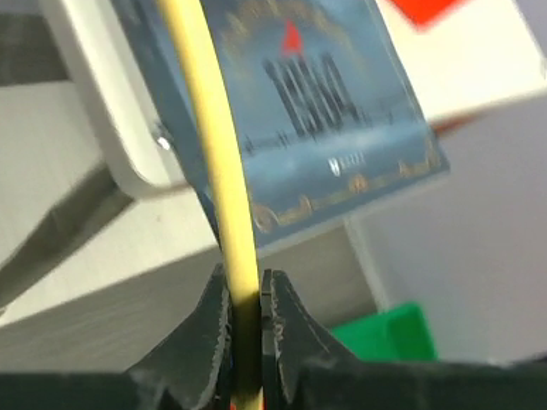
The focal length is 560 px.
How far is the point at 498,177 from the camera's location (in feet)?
2.363

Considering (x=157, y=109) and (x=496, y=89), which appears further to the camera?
(x=496, y=89)

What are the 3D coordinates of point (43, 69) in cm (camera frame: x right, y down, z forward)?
(-24.8, -14.5, 59.2)

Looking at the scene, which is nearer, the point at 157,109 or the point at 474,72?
the point at 157,109

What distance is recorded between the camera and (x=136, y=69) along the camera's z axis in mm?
216

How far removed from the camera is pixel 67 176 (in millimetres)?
498

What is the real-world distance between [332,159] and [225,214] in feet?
0.452

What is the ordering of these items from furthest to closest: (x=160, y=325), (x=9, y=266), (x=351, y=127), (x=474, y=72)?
1. (x=160, y=325)
2. (x=474, y=72)
3. (x=9, y=266)
4. (x=351, y=127)

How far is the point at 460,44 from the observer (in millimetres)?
436

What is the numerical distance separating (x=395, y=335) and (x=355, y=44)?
22.35 inches

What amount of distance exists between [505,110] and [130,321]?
0.518m

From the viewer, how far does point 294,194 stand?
0.227 meters

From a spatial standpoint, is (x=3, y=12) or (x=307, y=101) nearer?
(x=307, y=101)

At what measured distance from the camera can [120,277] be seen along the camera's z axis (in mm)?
495

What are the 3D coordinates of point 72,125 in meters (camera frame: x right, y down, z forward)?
(-0.189, -0.075, 0.519)

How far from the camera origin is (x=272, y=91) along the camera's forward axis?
0.792 feet

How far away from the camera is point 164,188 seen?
0.210m

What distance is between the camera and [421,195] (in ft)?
2.617

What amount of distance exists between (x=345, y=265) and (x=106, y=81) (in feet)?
2.027

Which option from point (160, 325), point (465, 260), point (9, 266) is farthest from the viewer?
point (465, 260)

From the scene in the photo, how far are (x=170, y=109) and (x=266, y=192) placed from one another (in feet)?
0.161

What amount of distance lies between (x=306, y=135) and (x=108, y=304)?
37.4 centimetres

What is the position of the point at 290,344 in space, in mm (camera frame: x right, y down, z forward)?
(3, 22, 89)
